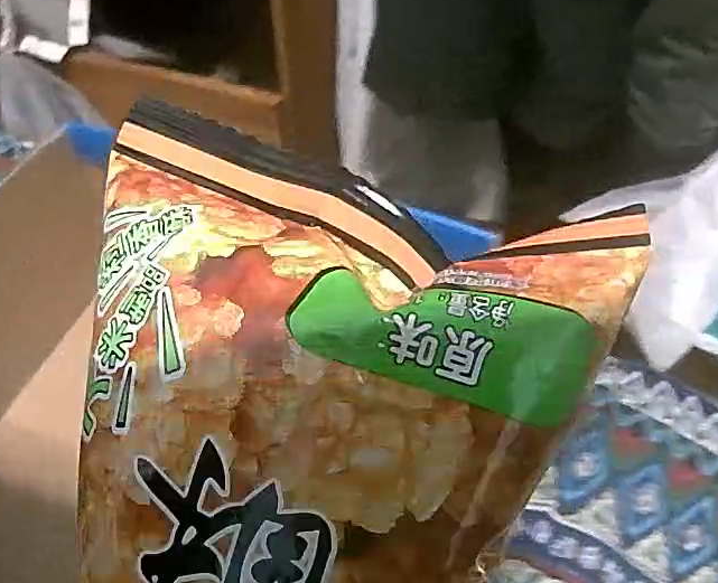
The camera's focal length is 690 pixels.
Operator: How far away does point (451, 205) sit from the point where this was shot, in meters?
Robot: 0.808 meters
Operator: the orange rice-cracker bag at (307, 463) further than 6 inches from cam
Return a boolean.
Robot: false
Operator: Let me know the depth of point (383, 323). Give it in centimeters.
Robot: 7.2 centimeters
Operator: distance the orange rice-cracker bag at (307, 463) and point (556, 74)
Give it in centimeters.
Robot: 49.9 centimeters
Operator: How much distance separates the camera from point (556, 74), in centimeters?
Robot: 50.3 centimeters
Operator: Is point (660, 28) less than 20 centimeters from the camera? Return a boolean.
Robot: false
